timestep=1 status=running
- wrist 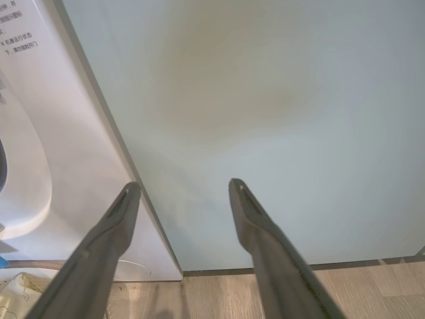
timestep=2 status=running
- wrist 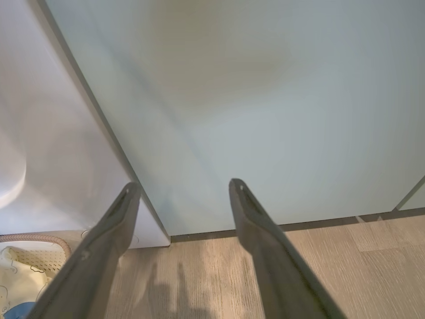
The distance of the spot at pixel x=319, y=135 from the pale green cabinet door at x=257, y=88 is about 107 mm.
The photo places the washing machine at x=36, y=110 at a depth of 193 mm.
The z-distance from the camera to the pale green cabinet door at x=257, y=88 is 209 mm.
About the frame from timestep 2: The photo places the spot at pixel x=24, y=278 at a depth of 382 mm.
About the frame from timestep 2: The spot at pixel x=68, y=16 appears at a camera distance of 143 mm.
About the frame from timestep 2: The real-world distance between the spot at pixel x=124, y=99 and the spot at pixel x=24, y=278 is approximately 459 mm.
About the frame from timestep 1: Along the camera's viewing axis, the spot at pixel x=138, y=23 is 144 mm out.
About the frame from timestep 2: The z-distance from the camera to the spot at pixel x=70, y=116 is 203 mm.
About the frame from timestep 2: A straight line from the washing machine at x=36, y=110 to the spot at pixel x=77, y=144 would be 54 mm long.
